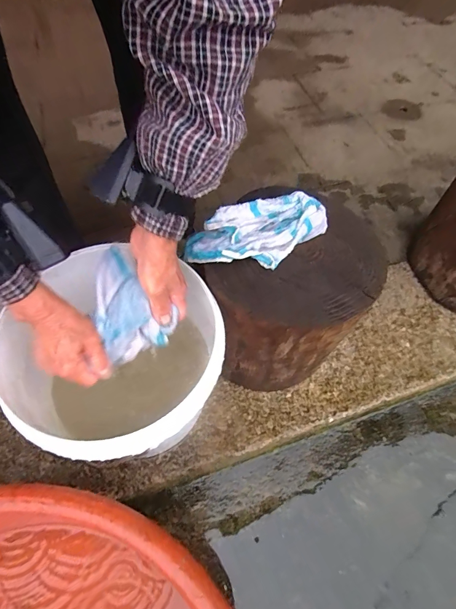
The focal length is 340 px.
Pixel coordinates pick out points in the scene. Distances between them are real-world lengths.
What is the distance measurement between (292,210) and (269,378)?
27.4cm

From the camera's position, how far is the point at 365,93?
51.70 inches

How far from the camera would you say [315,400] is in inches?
25.16

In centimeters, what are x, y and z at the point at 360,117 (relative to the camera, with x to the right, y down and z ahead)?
(45.9, -64.8, 118.8)

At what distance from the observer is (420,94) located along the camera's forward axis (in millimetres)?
1326

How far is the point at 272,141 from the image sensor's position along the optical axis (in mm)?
1078

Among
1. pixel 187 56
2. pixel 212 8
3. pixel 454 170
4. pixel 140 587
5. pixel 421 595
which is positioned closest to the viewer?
pixel 212 8

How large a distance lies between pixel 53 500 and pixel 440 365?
2.299 feet

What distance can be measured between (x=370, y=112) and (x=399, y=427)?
1.069 metres

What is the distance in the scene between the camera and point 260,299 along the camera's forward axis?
45.6 centimetres

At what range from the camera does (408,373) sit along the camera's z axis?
677 millimetres

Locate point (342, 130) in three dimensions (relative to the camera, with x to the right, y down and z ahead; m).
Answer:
(0.379, -0.574, 1.135)

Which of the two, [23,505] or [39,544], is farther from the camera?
[39,544]

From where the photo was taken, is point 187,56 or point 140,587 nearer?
point 187,56

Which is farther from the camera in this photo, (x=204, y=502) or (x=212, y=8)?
(x=204, y=502)

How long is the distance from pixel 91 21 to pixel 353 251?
131.3 centimetres

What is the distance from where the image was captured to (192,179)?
0.317m

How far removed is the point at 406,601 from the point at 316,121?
4.125 ft

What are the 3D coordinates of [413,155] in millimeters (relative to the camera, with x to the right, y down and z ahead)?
(594, -476, 1096)

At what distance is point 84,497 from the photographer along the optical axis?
1.195 feet

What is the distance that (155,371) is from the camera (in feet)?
1.718

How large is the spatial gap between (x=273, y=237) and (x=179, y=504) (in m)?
0.503

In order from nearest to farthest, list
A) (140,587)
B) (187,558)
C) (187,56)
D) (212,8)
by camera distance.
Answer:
(212,8) → (187,56) → (187,558) → (140,587)
